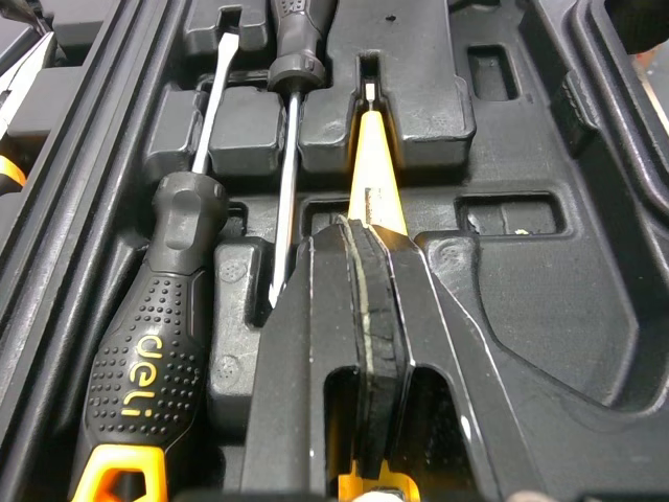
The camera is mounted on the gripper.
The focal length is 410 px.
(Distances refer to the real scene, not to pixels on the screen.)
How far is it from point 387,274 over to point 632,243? 72 mm
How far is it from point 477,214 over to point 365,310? 73 mm
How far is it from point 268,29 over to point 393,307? 131 mm
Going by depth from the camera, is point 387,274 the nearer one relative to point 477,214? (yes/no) Yes
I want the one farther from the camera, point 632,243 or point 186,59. Point 186,59
